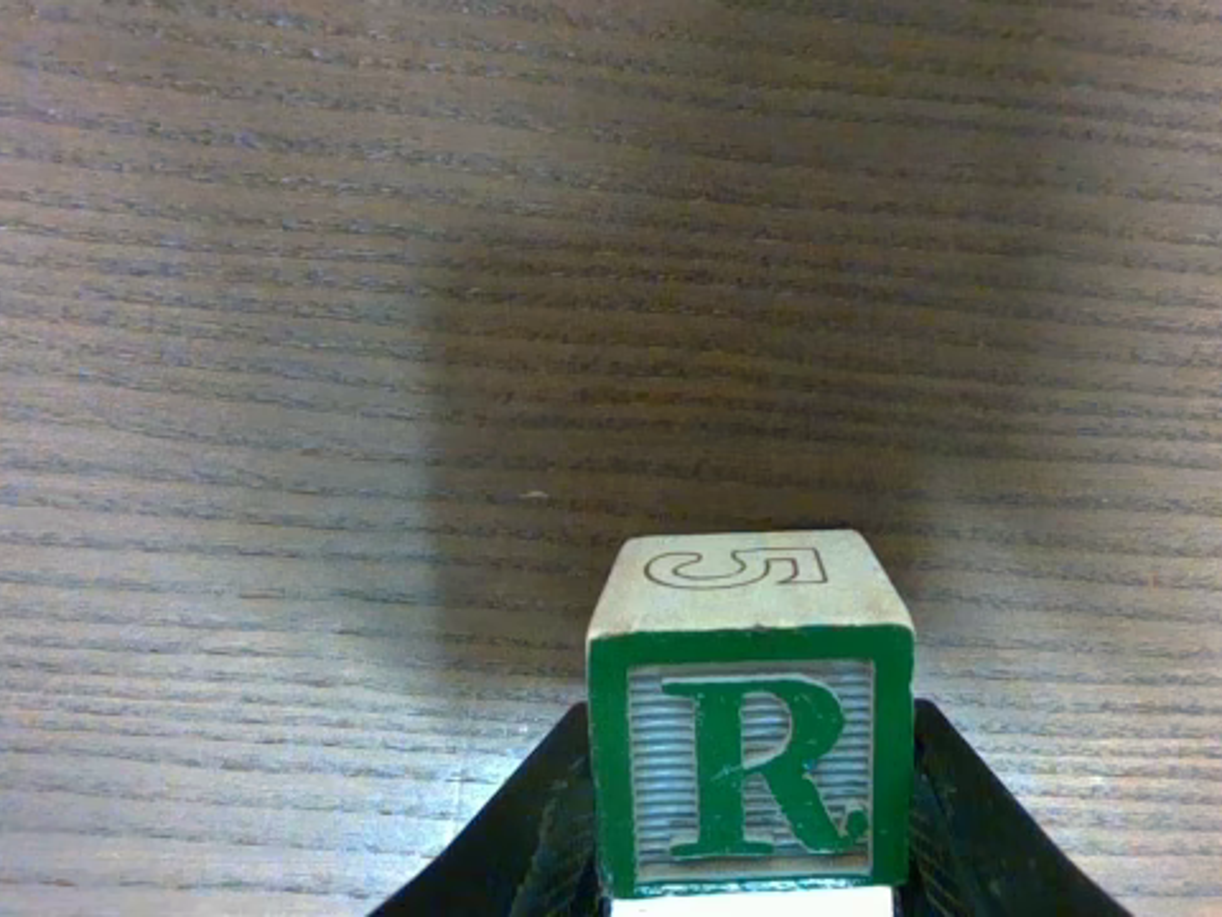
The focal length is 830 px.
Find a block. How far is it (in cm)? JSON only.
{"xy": [749, 625], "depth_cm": 7.4}
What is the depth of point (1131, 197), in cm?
10.0
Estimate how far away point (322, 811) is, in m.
0.11
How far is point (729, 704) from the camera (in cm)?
7.3
